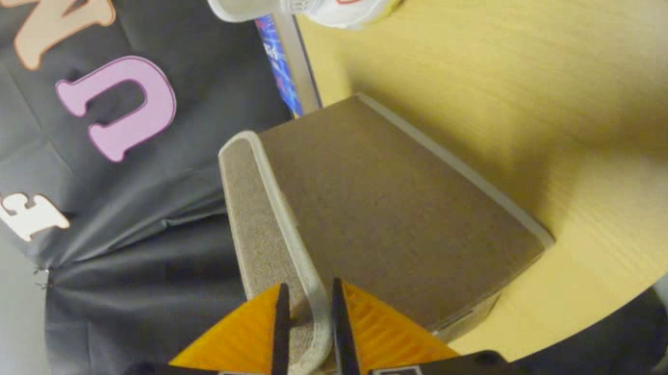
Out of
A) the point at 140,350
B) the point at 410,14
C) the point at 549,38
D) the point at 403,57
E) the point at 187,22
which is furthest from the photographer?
the point at 140,350

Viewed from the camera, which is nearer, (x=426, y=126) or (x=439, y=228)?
(x=439, y=228)

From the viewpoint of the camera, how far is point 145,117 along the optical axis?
2.479ft

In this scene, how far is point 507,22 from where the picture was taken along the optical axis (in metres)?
0.13

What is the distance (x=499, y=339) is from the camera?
0.27m

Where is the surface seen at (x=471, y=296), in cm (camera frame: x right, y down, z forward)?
(7.1, 6.5, 14.3)

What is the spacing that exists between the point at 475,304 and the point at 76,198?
1.16 m

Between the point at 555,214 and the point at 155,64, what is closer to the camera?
the point at 555,214

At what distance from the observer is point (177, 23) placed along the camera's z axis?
0.62 meters

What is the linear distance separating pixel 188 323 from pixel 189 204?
464mm

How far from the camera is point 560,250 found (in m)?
0.16

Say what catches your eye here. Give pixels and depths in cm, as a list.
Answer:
- box (378,212): 19.1 cm
- wooden counter (552,67): 11.7 cm

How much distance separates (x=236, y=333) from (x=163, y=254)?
3.373 ft

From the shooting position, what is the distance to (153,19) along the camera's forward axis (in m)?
0.58

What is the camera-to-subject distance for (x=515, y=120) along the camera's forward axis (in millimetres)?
159

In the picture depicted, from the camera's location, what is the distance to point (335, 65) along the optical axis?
0.37 metres

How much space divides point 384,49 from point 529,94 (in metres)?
0.15

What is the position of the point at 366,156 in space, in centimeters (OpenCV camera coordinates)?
(2.4, -2.7, 23.5)
